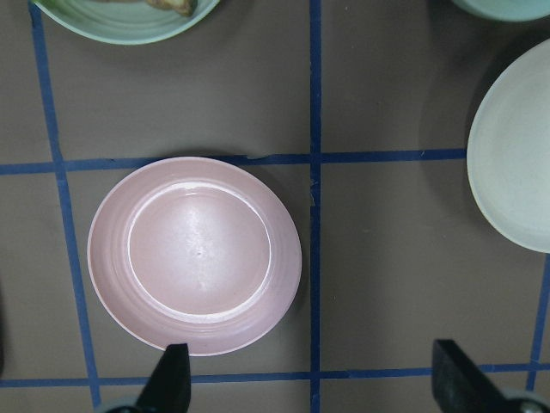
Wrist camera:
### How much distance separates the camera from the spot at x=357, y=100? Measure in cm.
Roughly 36.7 cm from the viewpoint.

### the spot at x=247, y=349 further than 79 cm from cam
no

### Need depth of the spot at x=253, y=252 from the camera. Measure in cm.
40.2 cm or so.

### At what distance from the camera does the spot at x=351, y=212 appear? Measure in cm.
Estimated at 39.5 cm.

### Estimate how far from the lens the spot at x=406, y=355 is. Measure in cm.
Looks like 43.8 cm.

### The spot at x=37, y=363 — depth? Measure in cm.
Somewhere near 43.6 cm.

